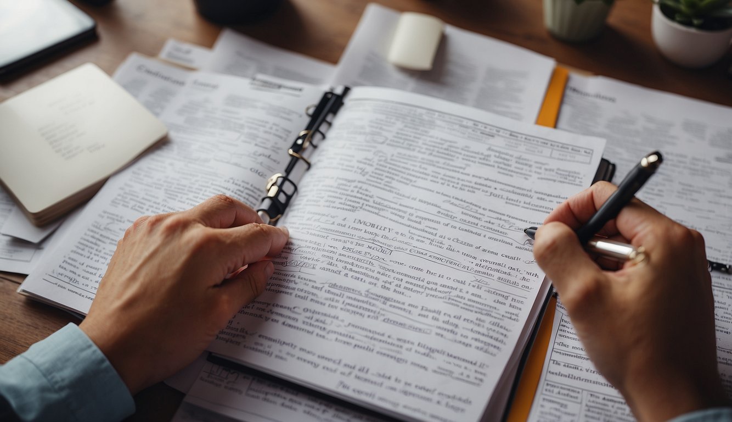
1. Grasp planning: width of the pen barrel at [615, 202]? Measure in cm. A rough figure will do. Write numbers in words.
One centimetre.
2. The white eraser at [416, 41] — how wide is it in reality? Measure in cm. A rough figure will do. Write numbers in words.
Four centimetres.
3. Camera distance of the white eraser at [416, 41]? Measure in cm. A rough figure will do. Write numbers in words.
Sixty-three centimetres.
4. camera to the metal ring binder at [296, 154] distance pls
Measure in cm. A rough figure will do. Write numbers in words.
Fifty-four centimetres.
